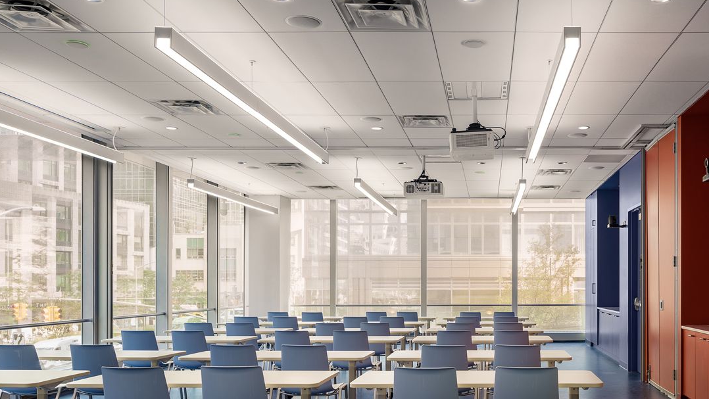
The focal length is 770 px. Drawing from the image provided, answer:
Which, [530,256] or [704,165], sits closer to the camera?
[704,165]

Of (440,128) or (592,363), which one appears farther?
(592,363)

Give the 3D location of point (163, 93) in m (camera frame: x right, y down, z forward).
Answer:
(-1.94, -1.08, 7.77)

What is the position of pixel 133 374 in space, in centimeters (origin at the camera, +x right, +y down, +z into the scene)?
(-137, 109, 471)

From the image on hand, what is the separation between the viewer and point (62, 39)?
6053 millimetres

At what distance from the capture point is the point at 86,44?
6176 mm

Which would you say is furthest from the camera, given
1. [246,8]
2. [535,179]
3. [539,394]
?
[535,179]

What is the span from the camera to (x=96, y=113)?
8838 millimetres

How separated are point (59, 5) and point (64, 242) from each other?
5167mm

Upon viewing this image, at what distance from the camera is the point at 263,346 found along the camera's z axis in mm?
10852

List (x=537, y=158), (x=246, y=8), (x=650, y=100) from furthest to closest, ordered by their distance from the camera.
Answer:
1. (x=537, y=158)
2. (x=650, y=100)
3. (x=246, y=8)

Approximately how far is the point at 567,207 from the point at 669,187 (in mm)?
8055

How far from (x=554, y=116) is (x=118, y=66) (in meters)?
4.84

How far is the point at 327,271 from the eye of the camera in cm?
1745

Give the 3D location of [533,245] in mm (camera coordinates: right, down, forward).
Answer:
(4020, 1040, 17327)

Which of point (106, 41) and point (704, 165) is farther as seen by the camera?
point (704, 165)

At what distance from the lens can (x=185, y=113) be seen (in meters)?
8.69

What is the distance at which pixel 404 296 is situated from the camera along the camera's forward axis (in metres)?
17.3

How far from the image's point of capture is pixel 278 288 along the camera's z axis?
55.3 feet

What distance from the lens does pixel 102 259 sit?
1048cm

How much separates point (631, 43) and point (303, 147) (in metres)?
3.54

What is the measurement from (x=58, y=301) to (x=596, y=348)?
10560 mm

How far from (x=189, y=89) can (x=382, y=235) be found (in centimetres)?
1035
